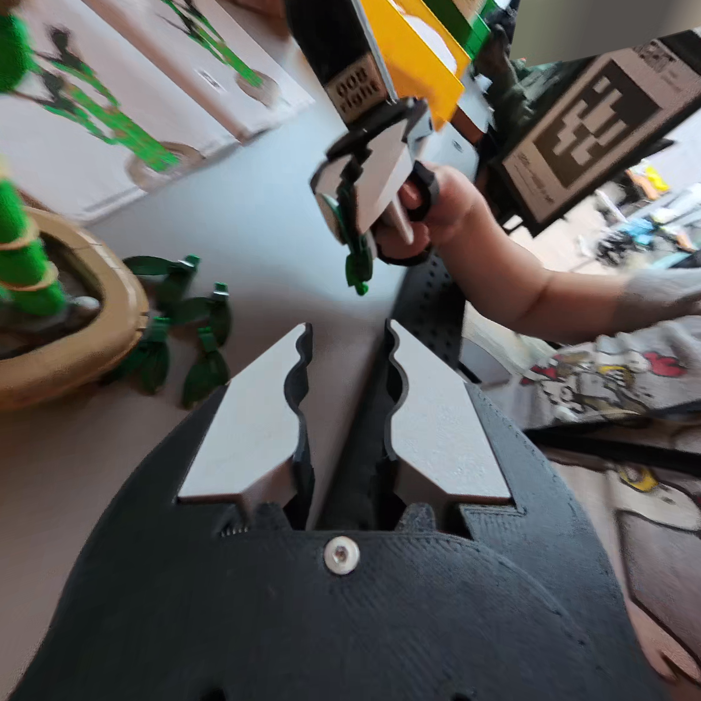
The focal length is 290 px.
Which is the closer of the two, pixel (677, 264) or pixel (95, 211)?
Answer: Pixel (95, 211)
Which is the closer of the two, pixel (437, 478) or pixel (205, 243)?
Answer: Pixel (437, 478)
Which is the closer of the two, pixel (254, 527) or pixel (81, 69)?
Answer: Pixel (254, 527)
